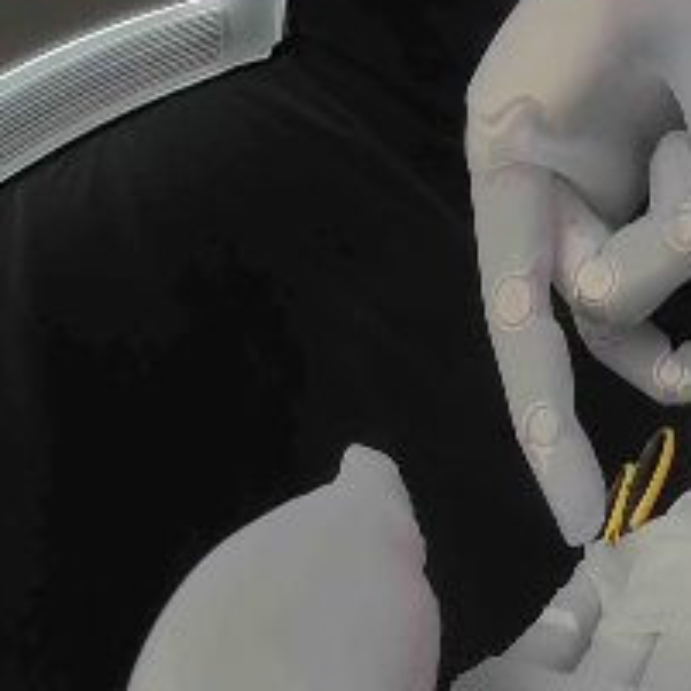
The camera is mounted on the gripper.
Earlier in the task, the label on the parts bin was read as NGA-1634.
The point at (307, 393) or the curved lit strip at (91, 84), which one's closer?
The point at (307, 393).
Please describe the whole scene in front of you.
A pale grey hand with round marks at its finger joints reaches down on the right, with one finger pointing towards a thin yellow-and-black looped item near another pale grey shape. A smooth, rounded grey form rises from the bottom of the view. Most of the background is black, and a curved, pale, ribbed strip crosses the upper left corner.
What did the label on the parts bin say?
The label on the parts bin said NGA-1634.
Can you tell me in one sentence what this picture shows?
It shows pale grey, jointed robotic-looking fingers and other smooth grey shapes against a black surface, with a small yellow-and-black item at the right and a pale ribbed strip at the upper left.
